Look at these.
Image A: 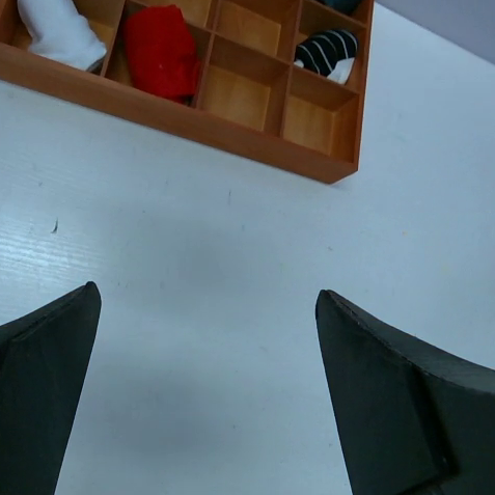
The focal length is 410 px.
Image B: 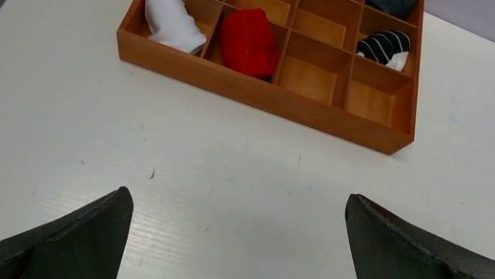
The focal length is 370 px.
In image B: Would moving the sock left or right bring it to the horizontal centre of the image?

right

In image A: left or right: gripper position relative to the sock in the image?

left

